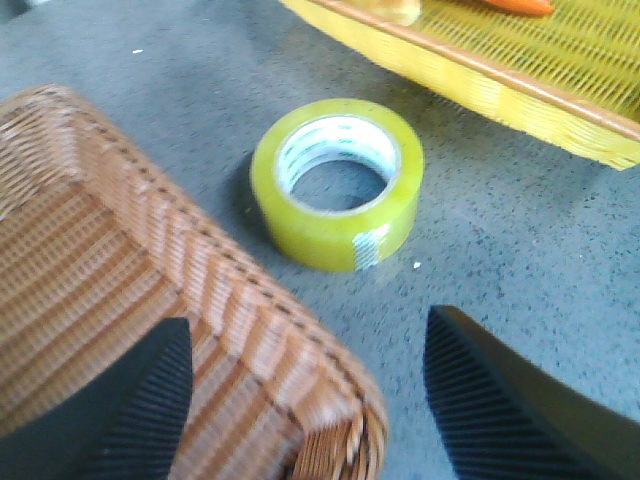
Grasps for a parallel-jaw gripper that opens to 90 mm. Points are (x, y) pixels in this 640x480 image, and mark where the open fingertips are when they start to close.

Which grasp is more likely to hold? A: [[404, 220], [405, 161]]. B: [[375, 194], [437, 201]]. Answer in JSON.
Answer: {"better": "B", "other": "too_narrow"}

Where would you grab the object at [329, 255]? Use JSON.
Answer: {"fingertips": [[373, 181], [434, 172]]}

